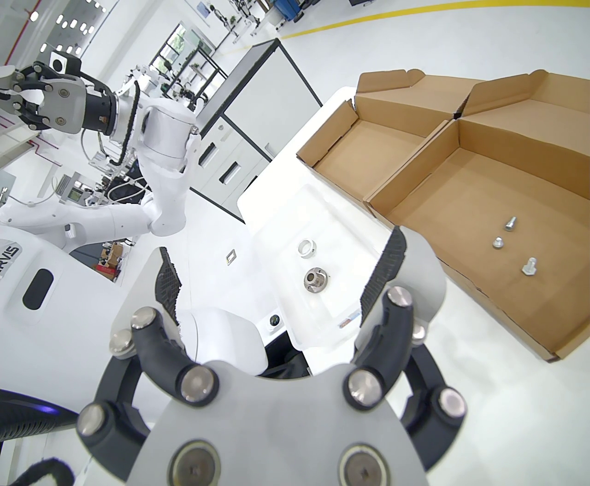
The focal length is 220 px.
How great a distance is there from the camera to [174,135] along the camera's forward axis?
0.38m

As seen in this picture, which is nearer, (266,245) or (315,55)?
(266,245)

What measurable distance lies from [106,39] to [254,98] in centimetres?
605.6

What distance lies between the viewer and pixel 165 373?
5.9cm

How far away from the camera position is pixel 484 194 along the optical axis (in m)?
0.34

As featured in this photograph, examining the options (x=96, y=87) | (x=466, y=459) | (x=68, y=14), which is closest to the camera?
(x=466, y=459)

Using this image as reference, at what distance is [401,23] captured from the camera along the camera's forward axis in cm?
190.0

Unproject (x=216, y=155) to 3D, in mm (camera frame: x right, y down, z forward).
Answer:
(-304, -366, 1011)

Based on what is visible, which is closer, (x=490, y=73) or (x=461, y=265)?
(x=461, y=265)

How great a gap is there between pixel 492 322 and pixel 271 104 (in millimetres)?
1044

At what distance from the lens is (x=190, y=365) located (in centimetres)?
6.1

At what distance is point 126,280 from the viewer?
12.793 ft

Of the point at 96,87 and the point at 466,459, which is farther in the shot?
the point at 96,87

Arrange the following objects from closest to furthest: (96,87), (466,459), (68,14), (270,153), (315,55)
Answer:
1. (466,459)
2. (96,87)
3. (270,153)
4. (315,55)
5. (68,14)

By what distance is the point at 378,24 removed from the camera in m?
2.14

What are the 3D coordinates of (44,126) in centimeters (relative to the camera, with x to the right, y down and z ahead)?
(-31.8, -14.8, 27.8)

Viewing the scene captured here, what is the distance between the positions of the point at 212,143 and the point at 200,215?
2.40 meters

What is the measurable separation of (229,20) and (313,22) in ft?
8.01

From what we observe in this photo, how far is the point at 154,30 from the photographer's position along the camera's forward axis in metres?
4.50

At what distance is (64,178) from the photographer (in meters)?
4.88

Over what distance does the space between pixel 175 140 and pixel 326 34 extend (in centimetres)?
372.7

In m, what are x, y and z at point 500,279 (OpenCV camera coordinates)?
(0.304, 0.060, 0.283)

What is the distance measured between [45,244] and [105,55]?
6.60 meters
